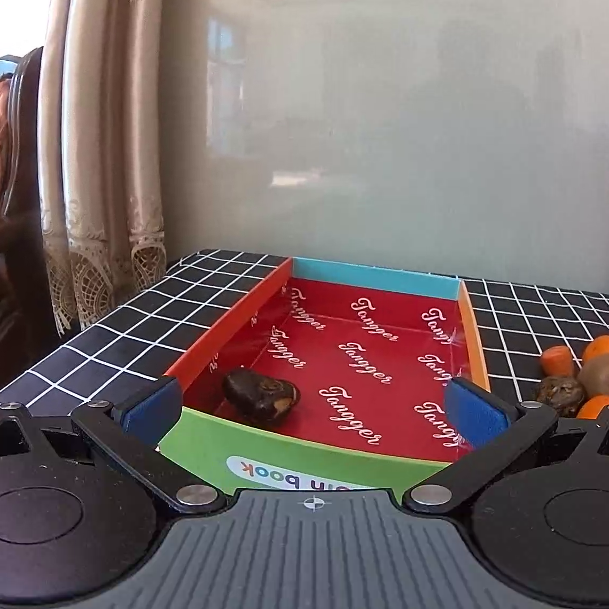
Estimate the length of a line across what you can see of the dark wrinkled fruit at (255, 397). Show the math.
Physical span ≈ 4.1 cm
Edge pixels: (222, 387), (291, 409)
Apparent span = √((291 - 222)² + (409 - 387)²) = 72 px
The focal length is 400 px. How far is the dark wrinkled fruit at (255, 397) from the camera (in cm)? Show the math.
Distance = focal length · physical span / apparent span = 400 · 4.1 / 72 = 22.8 cm
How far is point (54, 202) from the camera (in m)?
0.486
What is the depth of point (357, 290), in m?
0.364
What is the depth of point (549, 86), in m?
0.429
